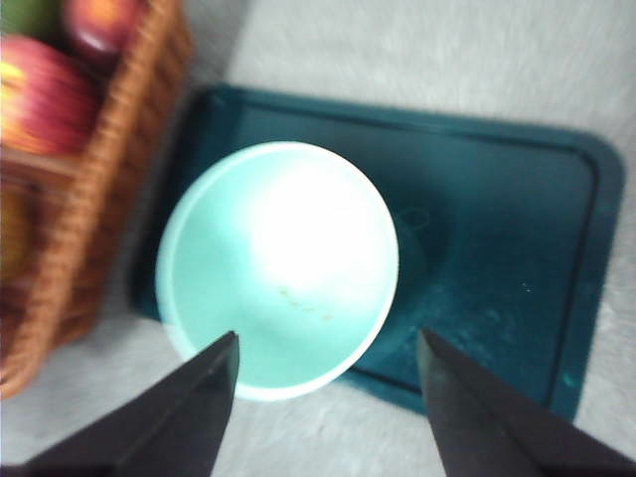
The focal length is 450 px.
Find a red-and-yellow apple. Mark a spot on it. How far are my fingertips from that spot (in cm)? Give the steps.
Where the fingertips would meet: pixel (329, 344), depth ≈ 12.3 cm
Red-and-yellow apple: pixel (41, 99), depth ≈ 26.7 cm
Ahead = object depth - fingertip depth = 26.7 - 12.3 = 14.4 cm
Right of the fingertips ≈ -17.0 cm
Down from the fingertips ≈ -11.1 cm
Total distance = sqrt(ahead^2 + right^2 + down^2) = sqrt(14.4^2 + (-17.0)^2 + (-11.1)^2) = 24.9 cm
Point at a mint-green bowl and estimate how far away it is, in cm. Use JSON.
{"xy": [279, 267], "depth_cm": 26.6}
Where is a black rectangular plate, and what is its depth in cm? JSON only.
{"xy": [518, 249], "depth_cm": 23.3}
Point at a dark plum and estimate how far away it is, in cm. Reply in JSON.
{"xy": [99, 21], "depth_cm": 26.4}
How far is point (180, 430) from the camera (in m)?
0.086
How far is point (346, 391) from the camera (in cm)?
24.8
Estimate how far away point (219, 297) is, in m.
0.243
